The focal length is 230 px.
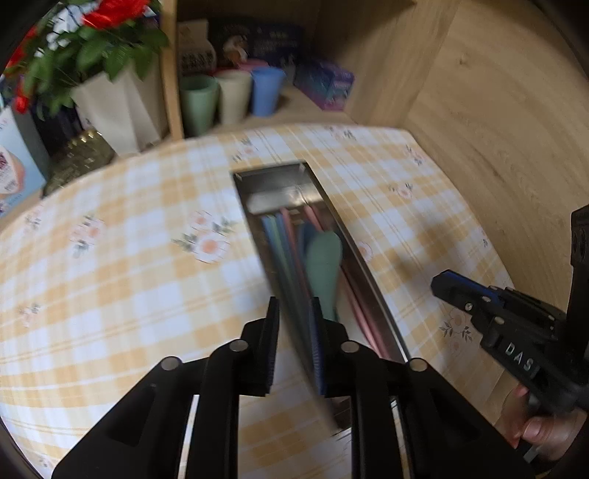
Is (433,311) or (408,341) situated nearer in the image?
(408,341)

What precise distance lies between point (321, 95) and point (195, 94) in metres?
0.331

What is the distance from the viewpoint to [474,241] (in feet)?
1.087

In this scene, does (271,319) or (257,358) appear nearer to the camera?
(257,358)

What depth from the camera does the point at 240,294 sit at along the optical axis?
216 mm

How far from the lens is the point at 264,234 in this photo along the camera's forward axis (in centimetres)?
25.3

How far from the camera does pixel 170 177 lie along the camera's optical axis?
276 mm

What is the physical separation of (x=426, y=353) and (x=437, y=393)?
213 millimetres

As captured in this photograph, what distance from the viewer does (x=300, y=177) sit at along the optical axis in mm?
283

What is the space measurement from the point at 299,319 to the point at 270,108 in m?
0.422

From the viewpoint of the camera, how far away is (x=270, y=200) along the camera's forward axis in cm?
28.3

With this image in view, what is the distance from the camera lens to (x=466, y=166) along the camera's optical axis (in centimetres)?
37.4

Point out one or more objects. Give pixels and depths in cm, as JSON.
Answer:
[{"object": "checked tablecloth", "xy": [129, 258], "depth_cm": 20.8}, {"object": "tray", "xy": [372, 294], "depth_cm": 19.8}]

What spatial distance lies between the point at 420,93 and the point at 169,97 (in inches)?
21.36

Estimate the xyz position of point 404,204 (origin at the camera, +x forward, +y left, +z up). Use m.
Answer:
(0.332, -0.181, 0.066)

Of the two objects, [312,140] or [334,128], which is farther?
[334,128]

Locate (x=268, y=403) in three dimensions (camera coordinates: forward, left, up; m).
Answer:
(0.167, 0.022, -0.142)

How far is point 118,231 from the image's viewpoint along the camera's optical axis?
0.723ft
